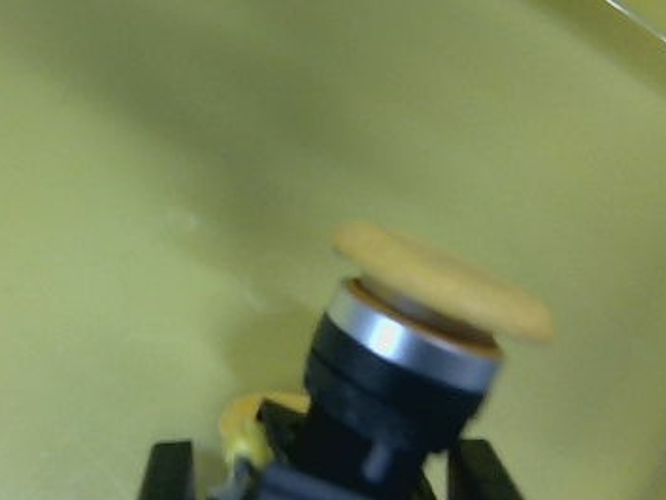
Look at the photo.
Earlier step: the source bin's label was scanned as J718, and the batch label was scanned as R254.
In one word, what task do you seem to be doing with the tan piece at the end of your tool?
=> Picking
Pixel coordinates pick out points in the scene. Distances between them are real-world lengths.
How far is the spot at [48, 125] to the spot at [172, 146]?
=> about 32 millimeters
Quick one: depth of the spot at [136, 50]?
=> about 213 millimeters
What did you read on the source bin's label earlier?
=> The source bin's label read J718.
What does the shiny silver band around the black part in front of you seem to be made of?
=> Metal
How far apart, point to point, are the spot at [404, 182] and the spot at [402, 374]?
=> about 94 millimeters
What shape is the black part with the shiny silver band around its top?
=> A cylinder
